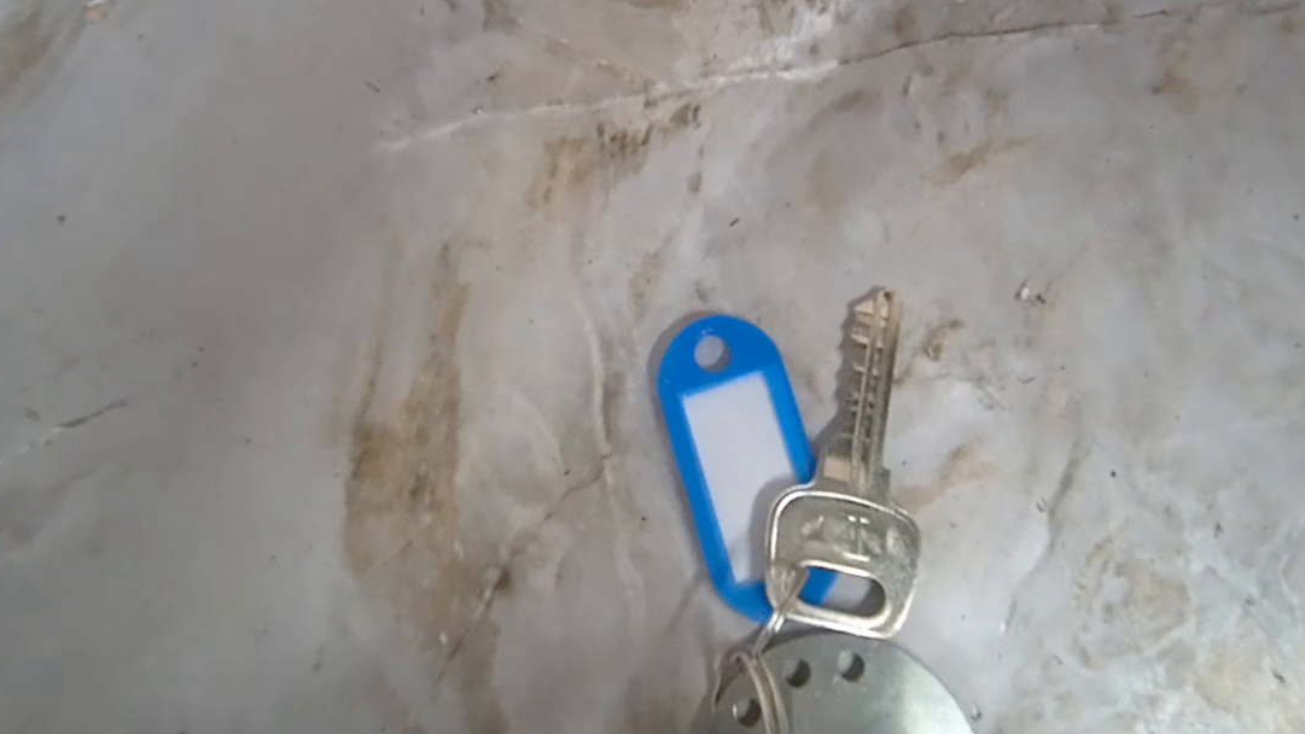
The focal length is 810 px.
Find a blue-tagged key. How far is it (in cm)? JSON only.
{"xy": [723, 384], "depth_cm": 13.9}
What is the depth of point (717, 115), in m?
0.149
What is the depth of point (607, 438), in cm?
14.0
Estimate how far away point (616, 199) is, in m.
0.148
